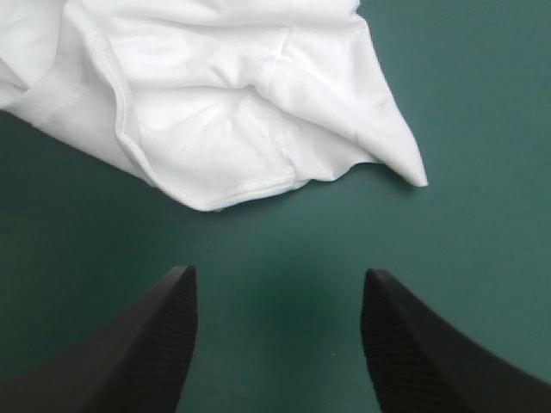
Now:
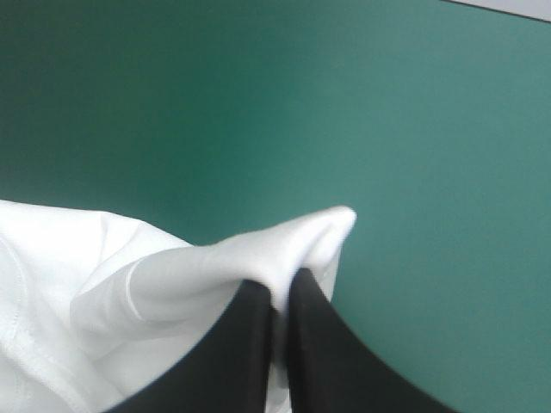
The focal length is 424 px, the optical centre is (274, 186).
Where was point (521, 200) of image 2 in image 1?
[523, 86]
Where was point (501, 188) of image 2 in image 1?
[507, 76]
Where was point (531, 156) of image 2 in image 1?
[534, 48]
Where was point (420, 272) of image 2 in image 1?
[435, 147]
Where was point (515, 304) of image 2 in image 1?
[512, 171]
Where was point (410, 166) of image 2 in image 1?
[429, 56]
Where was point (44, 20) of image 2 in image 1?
out of view
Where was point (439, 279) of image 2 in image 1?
[450, 152]
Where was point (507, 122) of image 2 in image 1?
[515, 18]
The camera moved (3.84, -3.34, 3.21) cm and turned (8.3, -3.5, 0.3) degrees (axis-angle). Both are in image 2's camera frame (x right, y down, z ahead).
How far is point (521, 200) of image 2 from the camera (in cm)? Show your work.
Same point in image 1: (523, 86)
Lens distortion: small
Without the rotation = (523, 86) rotated by (-8.3, 3.5, -0.3) degrees = (552, 145)
Shift in y = 145 - 200 = -55 px
Pixels from centre = 145 - 186 = -41 px
Depth = (focal length * move down - pixels from centre * move ahead) / shift = (424 * (-3.34) - (-41) * 3.21) / (-55) = (-1416.16 - (-131.61)) / (-55) = -1284.55 / (-55) = 23.4 cm
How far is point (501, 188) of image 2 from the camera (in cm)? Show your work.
Same point in image 1: (507, 76)
Lens distortion: small
Without the rotation = (507, 76) rotated by (-8.3, 3.5, -0.3) degrees = (535, 136)
Shift in y = 136 - 188 = -52 px
Pixels from centre = 136 - 186 = -50 px
Depth = (focal length * move down - pixels from centre * move ahead) / shift = (424 * (-3.34) - (-50) * 3.21) / (-52) = (-1416.16 - (-160.5)) / (-52) = -1255.66 / (-52) = 24.1 cm
